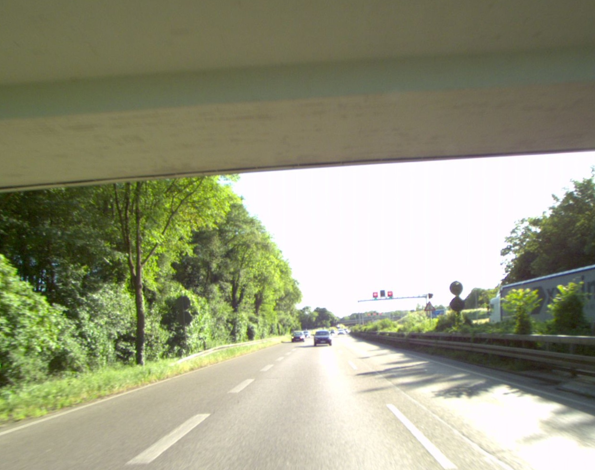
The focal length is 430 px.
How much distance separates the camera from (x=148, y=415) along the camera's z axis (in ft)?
28.5

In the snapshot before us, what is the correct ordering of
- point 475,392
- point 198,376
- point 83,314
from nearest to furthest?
point 475,392, point 198,376, point 83,314

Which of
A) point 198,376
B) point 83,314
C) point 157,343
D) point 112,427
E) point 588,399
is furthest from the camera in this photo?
point 157,343

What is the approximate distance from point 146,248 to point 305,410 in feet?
54.6

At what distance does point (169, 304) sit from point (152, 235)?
6768 millimetres

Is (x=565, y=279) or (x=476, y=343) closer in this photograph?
(x=476, y=343)

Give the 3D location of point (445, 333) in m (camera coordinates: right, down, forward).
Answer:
(7.68, 4.98, 21.44)

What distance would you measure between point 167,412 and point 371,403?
445 centimetres

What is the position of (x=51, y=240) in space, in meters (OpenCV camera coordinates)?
(-8.66, 0.31, 16.05)

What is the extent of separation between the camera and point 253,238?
38.3 meters

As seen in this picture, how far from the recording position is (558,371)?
35.4 feet

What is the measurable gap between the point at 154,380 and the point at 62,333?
14.9 feet

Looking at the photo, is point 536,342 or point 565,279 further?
point 565,279

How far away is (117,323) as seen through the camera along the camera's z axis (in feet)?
67.1

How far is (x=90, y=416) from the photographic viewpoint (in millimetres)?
8820

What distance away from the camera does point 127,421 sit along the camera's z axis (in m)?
8.10

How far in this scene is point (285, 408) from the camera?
873 cm

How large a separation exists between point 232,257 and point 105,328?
74.3ft

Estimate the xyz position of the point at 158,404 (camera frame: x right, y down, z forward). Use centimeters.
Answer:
(-340, 410, 1009)

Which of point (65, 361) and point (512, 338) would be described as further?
point (65, 361)

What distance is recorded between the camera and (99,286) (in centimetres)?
2053

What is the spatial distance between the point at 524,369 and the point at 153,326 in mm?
17861

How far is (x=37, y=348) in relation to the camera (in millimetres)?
13593
